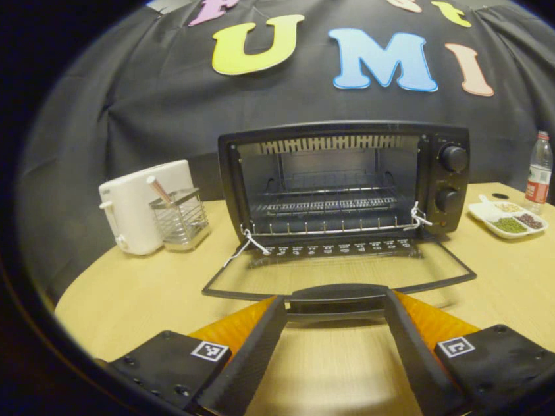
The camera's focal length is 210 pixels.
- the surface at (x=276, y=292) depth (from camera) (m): 0.247
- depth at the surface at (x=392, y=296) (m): 0.120
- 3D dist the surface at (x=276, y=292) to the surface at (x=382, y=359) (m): 0.156
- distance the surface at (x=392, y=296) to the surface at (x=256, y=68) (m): 0.729
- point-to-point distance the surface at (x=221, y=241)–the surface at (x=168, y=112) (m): 0.564
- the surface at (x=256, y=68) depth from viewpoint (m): 0.535
